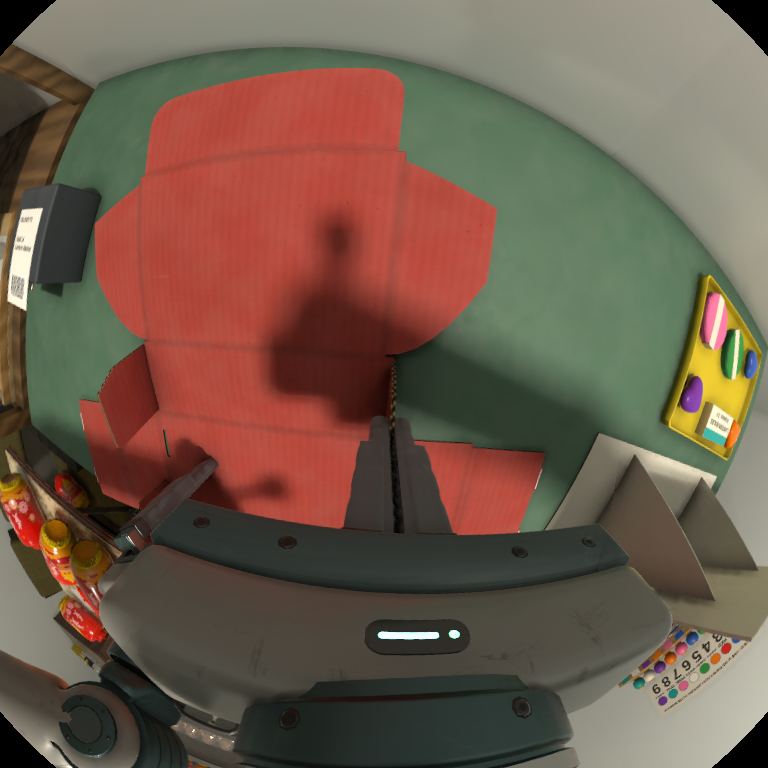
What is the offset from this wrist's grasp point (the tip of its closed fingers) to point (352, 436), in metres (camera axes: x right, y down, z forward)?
(-0.031, 0.013, 0.062)

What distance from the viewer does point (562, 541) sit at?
0.068 metres

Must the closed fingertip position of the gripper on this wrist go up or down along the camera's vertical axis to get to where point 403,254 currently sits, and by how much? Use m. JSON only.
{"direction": "up", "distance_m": 0.124}

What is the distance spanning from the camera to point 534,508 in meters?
0.296

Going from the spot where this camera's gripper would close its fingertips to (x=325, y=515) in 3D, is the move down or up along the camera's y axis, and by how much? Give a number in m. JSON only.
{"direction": "down", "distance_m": 0.102}

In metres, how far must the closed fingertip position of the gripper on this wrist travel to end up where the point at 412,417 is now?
0.065

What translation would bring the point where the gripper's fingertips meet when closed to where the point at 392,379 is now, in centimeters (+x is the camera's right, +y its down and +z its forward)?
(0.2, -3.7, 0.5)

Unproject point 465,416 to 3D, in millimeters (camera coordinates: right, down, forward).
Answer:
(73, 29, 267)

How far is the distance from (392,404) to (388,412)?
0.92 inches

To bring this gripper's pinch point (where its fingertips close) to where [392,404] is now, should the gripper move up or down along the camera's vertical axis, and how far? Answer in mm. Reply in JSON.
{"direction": "up", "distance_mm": 21}

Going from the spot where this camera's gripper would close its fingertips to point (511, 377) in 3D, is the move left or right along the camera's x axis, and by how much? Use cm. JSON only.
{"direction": "right", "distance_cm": 11.2}

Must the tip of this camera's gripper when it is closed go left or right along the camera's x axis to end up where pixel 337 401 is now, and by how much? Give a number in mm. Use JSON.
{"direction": "left", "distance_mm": 42}

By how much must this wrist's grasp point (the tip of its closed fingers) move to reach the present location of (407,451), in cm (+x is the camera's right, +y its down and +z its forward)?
(0.8, 0.0, -5.7)

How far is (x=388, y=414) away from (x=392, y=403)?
2.1cm

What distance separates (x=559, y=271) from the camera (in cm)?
23.4

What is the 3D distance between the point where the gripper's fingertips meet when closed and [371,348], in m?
0.067

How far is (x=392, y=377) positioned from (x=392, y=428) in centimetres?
4.6

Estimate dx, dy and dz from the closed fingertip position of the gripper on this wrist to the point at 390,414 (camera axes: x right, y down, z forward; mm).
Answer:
(1, -15, -21)

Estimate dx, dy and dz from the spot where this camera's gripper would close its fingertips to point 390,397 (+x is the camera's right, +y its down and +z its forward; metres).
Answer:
(0.001, -0.025, -0.004)

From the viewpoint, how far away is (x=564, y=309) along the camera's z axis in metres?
0.243
